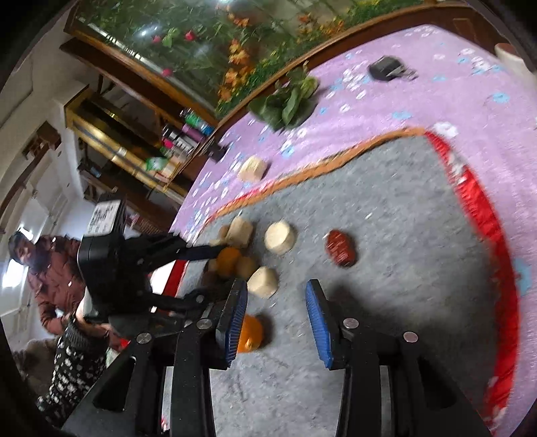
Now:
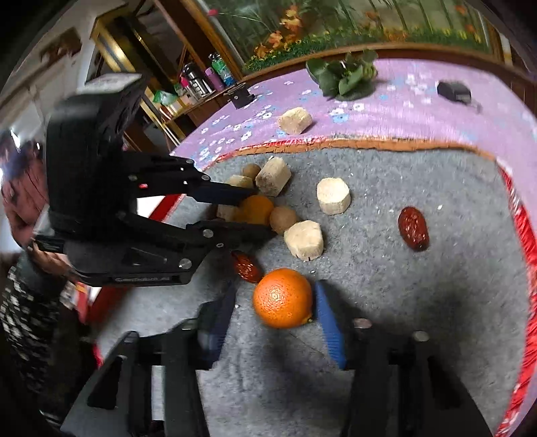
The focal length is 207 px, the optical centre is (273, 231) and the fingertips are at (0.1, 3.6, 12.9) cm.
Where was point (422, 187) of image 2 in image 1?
[352, 200]
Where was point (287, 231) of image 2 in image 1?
[249, 279]
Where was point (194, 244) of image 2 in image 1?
[193, 307]
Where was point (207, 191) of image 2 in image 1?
[192, 255]
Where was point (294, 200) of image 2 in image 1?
[258, 248]
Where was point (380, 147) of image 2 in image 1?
[314, 174]
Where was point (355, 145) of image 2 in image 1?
[295, 180]
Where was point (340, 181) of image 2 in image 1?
[281, 224]
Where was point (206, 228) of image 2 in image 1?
[199, 294]
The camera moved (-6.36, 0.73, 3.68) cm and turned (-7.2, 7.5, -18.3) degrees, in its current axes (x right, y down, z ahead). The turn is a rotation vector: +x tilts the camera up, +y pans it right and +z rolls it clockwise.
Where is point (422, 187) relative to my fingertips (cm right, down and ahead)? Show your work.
In image 1: (352, 200)
Lens distortion: too large to triangulate
Estimated depth ≈ 12.6 cm
Right of the camera ≈ 11.4 cm
Down from the camera ≈ -3.4 cm
From the fingertips = (right, down, depth) - fingertips = (11.4, -3.4, 12.6) - (0.1, 3.6, 12.9) = (11.3, -7.0, -0.3) cm
Between the fingers? no
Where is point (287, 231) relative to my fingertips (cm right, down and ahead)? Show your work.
In image 1: (249, 279)
Lens distortion: small
Without the rotation = (249, 279) rotated by (7.2, -7.5, 18.3) degrees = (212, 239)
Parallax in x = 212 - 287 = -75 px
Pixels from centre = 212 - 273 = -61 px
Depth = (focal length · move right - pixels from centre · move ahead) / parallax = (207 · (-6.36) - (-61) · 3.68) / (-75) = (-1316.52 - (-224.48)) / (-75) = -1092.04 / (-75) = 14.6 cm
Right of the camera = (x - centre x) · depth / focal length = (287 - 273) · 14.6 / 207 = 1.0 cm
Down from the camera = (y - centre y) · depth / focal length = (231 - 231) · 14.6 / 207 = 0.0 cm
From the fingertips = (right, down, depth) - fingertips = (1.0, 0.0, 14.6) - (0.1, 3.6, 12.9) = (0.9, -3.6, 1.7) cm
Between the fingers? no
